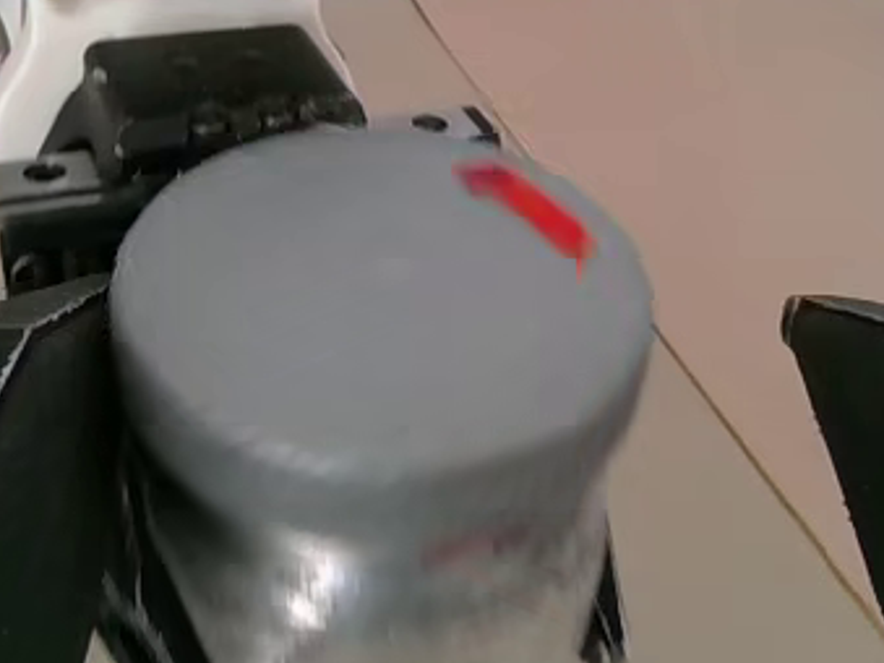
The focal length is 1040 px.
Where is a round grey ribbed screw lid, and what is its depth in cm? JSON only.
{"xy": [376, 345], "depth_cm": 8.3}
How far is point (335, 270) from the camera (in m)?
0.091
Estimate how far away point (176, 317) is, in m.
0.087
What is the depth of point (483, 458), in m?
0.077
